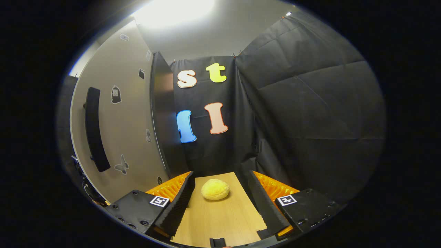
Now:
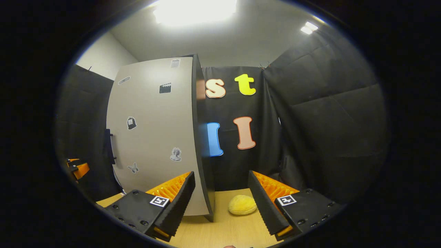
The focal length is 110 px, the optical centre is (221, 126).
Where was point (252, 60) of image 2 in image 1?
[224, 49]
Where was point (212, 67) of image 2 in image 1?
[184, 59]
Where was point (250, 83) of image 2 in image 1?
[221, 71]
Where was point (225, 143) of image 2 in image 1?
[197, 129]
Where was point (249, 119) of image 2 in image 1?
[220, 104]
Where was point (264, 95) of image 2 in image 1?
[235, 81]
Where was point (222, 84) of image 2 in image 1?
[193, 75]
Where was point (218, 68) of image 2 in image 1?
[190, 60]
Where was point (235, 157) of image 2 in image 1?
[208, 142]
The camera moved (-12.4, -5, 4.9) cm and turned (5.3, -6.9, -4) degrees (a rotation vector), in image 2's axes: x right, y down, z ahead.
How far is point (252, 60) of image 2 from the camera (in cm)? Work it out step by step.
Match in image 1: (224, 49)
Lens distortion: too large to triangulate
Estimated depth ≈ 103.2 cm
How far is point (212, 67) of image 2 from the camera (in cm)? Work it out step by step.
Match in image 1: (184, 59)
Lens distortion: too large to triangulate
Estimated depth ≈ 100.2 cm
